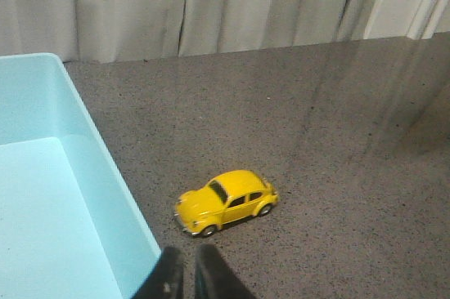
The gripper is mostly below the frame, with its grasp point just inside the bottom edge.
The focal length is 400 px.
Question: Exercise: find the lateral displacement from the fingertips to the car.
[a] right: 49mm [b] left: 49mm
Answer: [a] right: 49mm

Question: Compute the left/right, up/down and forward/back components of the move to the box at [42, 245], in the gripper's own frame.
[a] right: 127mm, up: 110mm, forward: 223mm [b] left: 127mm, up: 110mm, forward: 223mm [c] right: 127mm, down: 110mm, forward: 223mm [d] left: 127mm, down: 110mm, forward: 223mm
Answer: [d] left: 127mm, down: 110mm, forward: 223mm

